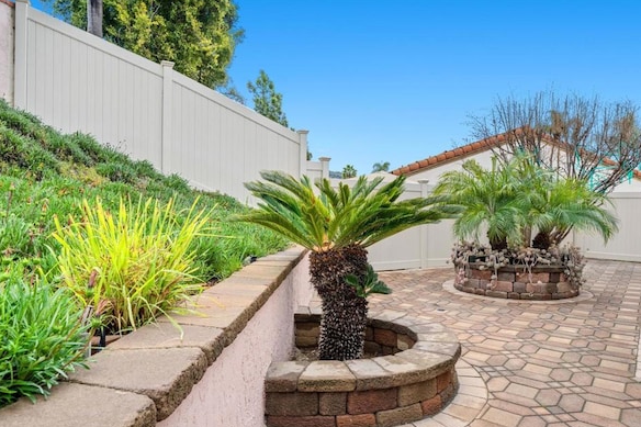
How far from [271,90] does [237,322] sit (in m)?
22.4

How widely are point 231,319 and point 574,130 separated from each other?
38.6 ft

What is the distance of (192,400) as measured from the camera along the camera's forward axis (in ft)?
4.76

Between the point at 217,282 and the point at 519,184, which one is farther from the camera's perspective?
the point at 519,184

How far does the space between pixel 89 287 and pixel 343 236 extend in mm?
1860

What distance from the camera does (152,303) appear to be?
1950 mm

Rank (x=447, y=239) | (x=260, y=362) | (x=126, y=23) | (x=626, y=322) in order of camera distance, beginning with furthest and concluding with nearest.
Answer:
1. (x=126, y=23)
2. (x=447, y=239)
3. (x=626, y=322)
4. (x=260, y=362)

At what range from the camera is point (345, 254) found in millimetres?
3204

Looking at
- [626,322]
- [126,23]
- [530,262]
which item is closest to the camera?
[626,322]

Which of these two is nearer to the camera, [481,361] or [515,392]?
[515,392]

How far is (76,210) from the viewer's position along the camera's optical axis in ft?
11.5

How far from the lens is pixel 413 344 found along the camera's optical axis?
3.49m

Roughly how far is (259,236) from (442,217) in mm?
2243

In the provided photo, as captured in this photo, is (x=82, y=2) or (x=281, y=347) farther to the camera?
(x=82, y=2)

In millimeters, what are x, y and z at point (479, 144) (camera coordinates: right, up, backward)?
(4950, 2156, -13501)

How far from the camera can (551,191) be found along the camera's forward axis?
283 inches

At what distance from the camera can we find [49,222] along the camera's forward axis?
2993 millimetres

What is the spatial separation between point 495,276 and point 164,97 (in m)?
6.51

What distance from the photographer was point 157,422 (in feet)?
3.74

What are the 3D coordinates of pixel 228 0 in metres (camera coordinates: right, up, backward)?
(-2.95, 6.86, -14.11)

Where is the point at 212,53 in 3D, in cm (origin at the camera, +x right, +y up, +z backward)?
(-337, 500, -1369)

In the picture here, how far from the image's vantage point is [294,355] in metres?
3.89

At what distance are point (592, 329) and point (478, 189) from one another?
9.57ft
